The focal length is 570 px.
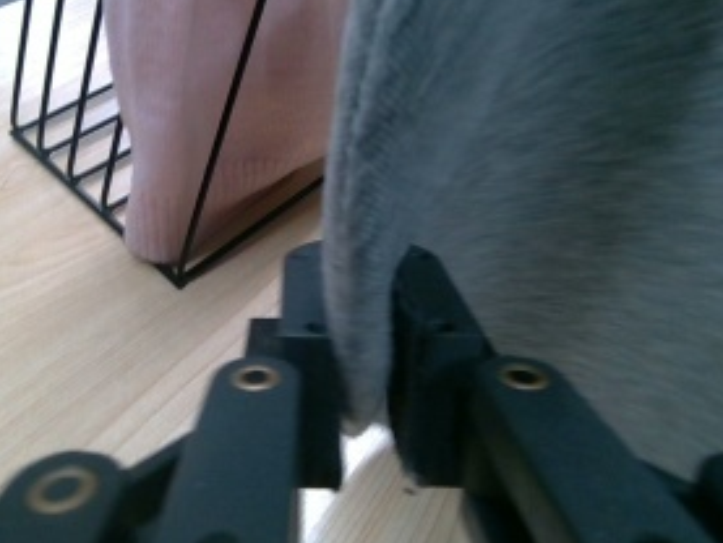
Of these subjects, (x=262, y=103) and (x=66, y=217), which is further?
(x=66, y=217)

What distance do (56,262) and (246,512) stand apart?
0.822ft

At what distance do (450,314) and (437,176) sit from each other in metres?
0.025

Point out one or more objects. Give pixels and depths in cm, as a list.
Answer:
- pink cloth [165,77]: 19.8 cm
- rack [225,113]: 22.0 cm

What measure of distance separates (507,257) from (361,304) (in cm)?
5.8

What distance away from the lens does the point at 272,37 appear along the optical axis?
0.219 metres

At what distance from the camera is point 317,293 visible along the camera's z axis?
3.65 inches

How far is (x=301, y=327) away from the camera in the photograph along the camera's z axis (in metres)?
0.083

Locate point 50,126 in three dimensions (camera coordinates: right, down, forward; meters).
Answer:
(-0.187, -0.088, 0.319)

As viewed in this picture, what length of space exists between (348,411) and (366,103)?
0.149 ft

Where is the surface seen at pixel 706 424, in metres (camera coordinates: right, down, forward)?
(0.074, 0.033, 0.132)

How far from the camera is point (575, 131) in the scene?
4.45 inches

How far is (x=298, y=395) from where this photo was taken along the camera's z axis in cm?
6.8

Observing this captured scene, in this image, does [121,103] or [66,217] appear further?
[66,217]

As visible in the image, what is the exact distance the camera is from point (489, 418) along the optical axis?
7.0 cm

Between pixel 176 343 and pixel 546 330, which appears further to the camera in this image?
pixel 176 343

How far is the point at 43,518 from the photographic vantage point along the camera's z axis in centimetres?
5.1

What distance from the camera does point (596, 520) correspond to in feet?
0.177
